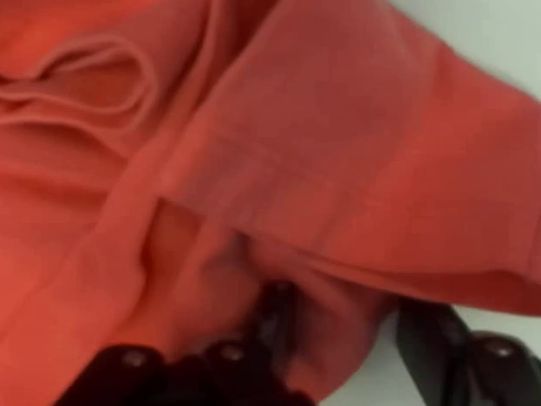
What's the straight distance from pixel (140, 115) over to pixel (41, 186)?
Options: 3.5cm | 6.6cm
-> 3.5cm
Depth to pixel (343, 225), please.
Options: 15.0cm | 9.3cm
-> 15.0cm
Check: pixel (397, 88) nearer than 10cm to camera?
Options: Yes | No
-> No
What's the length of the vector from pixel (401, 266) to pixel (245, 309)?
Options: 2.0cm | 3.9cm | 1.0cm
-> 3.9cm
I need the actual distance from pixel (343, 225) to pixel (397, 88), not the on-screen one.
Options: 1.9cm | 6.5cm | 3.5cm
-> 3.5cm
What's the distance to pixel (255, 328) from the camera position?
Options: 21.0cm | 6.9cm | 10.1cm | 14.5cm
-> 14.5cm
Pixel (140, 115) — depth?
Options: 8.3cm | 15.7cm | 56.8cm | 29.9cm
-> 15.7cm
